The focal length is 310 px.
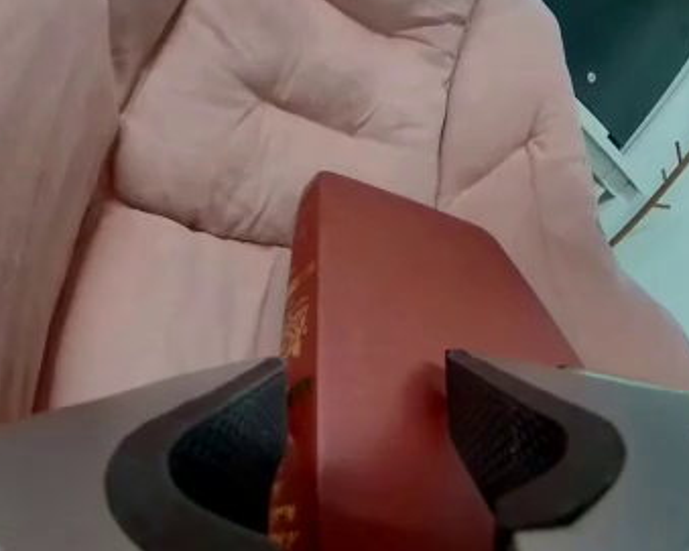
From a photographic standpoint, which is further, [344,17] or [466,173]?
[466,173]

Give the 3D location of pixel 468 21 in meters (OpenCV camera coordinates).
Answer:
(0.182, -0.361, 0.322)

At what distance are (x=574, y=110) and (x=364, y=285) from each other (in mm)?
412

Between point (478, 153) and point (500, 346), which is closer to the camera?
point (500, 346)

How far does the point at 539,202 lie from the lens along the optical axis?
0.947ft

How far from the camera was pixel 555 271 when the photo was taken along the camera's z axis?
25.8cm

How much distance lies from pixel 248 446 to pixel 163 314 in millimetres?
132

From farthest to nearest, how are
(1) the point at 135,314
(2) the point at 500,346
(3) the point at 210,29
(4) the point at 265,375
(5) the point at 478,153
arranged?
(5) the point at 478,153
(3) the point at 210,29
(1) the point at 135,314
(2) the point at 500,346
(4) the point at 265,375

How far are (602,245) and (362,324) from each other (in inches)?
11.42

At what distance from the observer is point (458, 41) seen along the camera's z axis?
12.89 inches

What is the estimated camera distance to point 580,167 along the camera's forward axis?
0.968 feet

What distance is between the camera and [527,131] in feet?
1.046

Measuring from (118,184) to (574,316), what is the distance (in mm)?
391

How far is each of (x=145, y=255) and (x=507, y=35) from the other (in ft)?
1.629

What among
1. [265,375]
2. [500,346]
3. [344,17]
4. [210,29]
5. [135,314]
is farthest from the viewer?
[344,17]

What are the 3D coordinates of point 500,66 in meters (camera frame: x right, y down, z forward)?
(0.212, -0.272, 0.314)

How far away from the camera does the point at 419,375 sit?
4.28 inches

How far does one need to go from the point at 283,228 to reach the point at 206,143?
110 millimetres

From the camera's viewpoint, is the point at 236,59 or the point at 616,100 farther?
the point at 616,100

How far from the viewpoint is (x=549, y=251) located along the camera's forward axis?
0.873 ft

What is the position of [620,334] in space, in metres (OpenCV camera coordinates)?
(0.237, 0.065, 0.216)

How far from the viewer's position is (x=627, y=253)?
1008 millimetres

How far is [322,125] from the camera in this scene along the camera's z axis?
310mm
